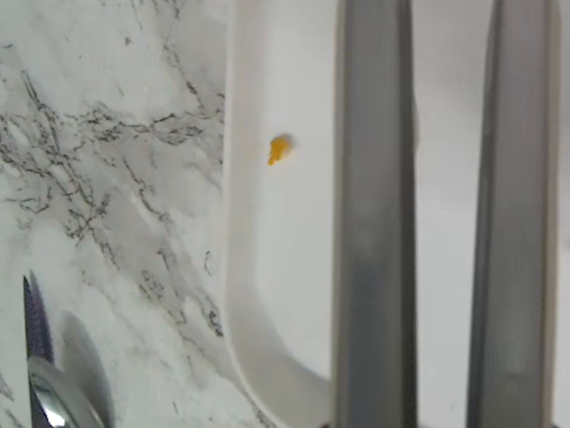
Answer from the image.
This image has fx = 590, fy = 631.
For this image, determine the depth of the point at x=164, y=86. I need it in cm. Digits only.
22.3
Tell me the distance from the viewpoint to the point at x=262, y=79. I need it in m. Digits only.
0.188
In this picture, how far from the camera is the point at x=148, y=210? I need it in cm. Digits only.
24.3
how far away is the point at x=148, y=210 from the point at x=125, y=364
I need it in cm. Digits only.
6.5
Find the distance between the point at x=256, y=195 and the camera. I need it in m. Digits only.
0.199
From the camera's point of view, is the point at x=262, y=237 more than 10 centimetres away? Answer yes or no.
yes
